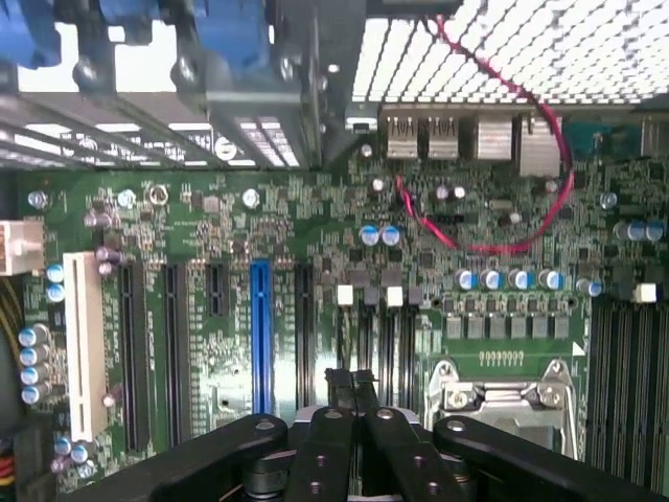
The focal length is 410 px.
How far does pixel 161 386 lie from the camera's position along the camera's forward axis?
0.659 feet

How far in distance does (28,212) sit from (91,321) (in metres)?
0.061

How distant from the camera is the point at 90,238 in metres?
0.195

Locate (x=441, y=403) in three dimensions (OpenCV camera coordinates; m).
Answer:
(0.053, 0.072, 0.201)

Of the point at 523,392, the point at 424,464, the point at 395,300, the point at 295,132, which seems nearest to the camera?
the point at 424,464

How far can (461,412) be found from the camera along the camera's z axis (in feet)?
0.649

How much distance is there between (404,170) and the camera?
195 mm

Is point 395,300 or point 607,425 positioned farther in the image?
point 607,425

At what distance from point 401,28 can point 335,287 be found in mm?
124

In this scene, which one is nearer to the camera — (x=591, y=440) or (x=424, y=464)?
(x=424, y=464)

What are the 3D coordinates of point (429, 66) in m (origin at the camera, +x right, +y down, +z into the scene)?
(0.028, -0.056, 0.122)

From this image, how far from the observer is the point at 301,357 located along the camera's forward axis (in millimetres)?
200

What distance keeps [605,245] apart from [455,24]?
155 mm

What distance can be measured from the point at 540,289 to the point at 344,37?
0.157 meters

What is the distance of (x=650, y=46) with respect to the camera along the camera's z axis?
0.107 meters

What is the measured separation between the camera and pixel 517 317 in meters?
0.197

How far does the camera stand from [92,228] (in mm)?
195
